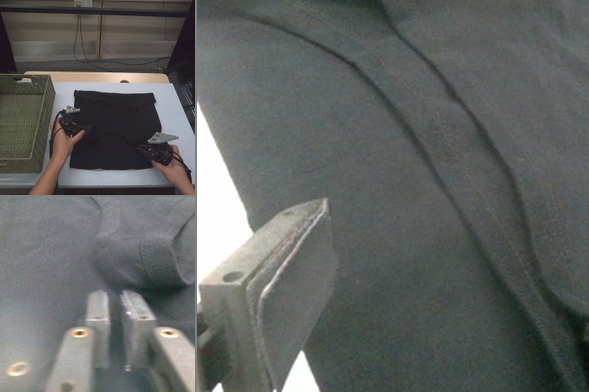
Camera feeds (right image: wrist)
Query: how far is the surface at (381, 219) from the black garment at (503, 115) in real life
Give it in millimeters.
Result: Approximately 78 millimeters.
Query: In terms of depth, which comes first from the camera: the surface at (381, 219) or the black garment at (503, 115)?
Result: The surface at (381, 219).
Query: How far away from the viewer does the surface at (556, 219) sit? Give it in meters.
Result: Approximately 0.147 meters.
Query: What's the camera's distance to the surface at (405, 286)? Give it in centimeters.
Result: Approximately 13.6 centimeters.
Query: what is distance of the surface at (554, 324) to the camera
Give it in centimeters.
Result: Approximately 12.1 centimeters.
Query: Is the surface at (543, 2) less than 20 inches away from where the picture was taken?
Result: Yes.
